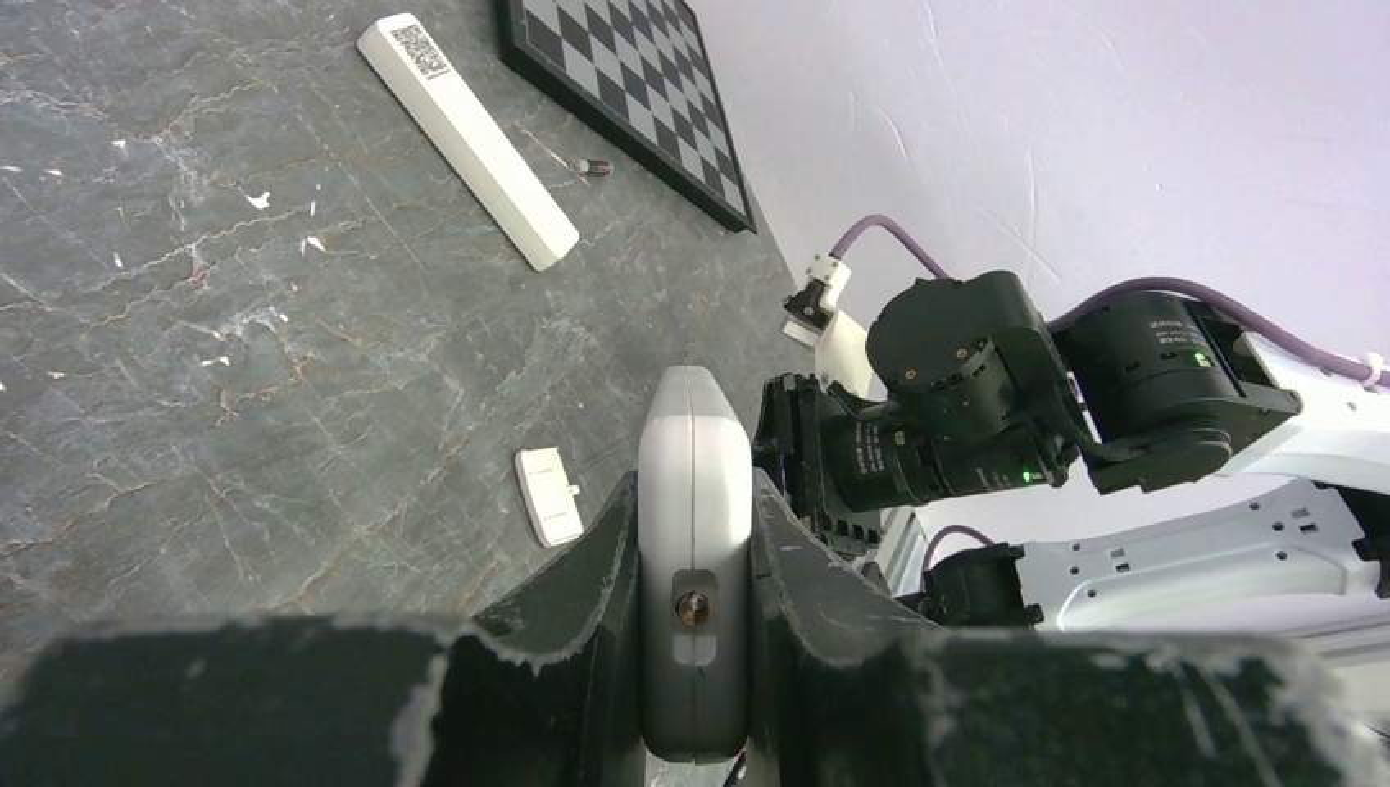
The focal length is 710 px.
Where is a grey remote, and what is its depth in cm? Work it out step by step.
Pixel: (694, 435)
Edges: (641, 564), (746, 564)
Size in pixels = 746 − 641 = 105 px
Physical size ≈ 1.5 cm
Depth = focal length × physical size / size in pixels = 710 × 1.5 / 105 = 10.1 cm
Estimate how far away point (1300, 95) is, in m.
0.636
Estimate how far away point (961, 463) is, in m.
0.343
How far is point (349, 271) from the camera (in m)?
0.309
